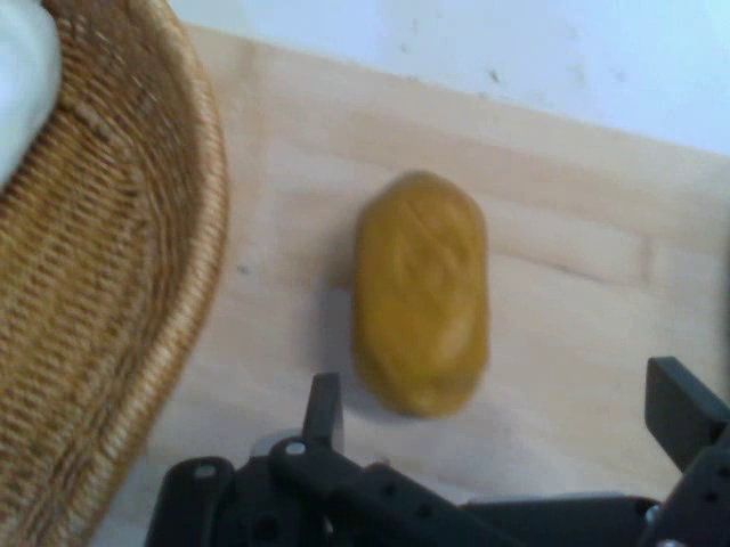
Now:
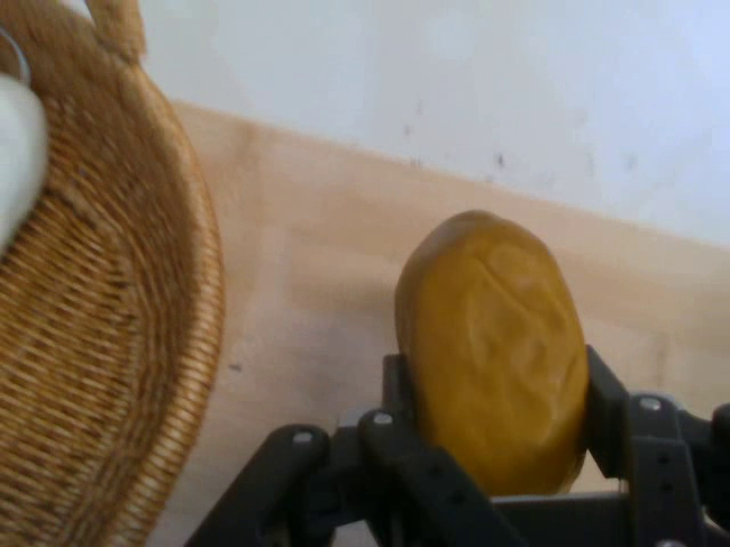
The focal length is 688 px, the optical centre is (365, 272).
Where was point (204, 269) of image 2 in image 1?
[209, 159]
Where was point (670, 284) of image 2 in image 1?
[656, 189]
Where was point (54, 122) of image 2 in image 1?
[66, 41]
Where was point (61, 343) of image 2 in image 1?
[78, 247]
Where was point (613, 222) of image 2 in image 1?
[602, 132]
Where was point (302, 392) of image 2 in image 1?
[305, 292]
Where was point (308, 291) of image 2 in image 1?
[309, 199]
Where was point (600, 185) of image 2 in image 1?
[591, 96]
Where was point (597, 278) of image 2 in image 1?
[586, 184]
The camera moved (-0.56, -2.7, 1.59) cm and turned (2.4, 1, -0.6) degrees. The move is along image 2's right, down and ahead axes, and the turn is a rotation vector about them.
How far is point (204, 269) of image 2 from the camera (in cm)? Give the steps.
In image 1: (209, 159)
Lens distortion: small
With the camera's turn undone = (209, 159) rotated by (-2.4, -1, 0.6) degrees = (198, 186)
Shift in y = 186 - 269 = -83 px
Pixels from centre = 186 - 272 = -86 px
Depth = (focal length * move down - pixels from centre * move ahead) / shift = (688 * (-2.7) - (-86) * 1.59) / (-83) = (-1857.6 - (-136.74)) / (-83) = -1720.86 / (-83) = 20.7 cm
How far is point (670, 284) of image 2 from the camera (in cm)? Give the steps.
In image 1: (656, 189)
Lens distortion: small
With the camera's turn undone = (656, 189) rotated by (-2.4, -1, 0.6) degrees = (641, 222)
Shift in y = 222 - 284 = -62 px
Pixels from centre = 222 - 272 = -50 px
Depth = (focal length * move down - pixels from centre * move ahead) / shift = (688 * (-2.7) - (-50) * 1.59) / (-62) = (-1857.6 - (-79.5)) / (-62) = -1778.1 / (-62) = 28.7 cm
